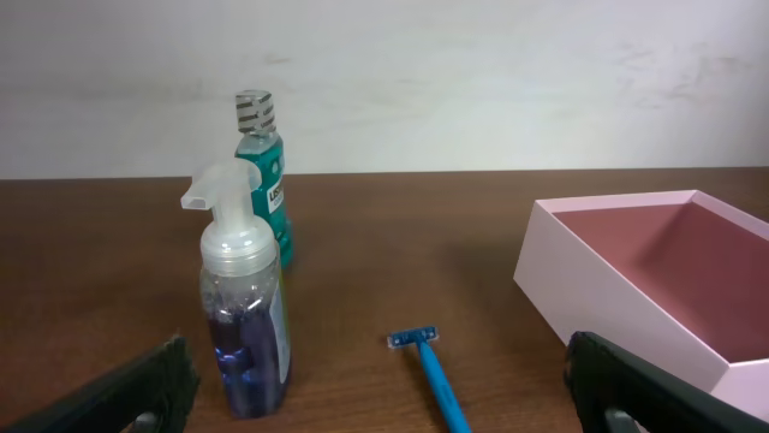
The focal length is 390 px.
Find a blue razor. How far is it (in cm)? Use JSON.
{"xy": [417, 336], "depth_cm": 31.8}
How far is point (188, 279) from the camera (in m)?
0.379
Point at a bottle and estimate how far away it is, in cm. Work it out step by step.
Location: (242, 282)
Edges: (202, 296), (281, 279)
Span in the image = √((281 - 202)² + (296 - 279)²) = 81 px
Real span ≈ 4.4 cm
Depth = focal length × real span / span in the image = 390 × 4.4 / 81 = 21.2 cm
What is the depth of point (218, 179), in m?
0.198
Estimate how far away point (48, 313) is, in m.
0.333
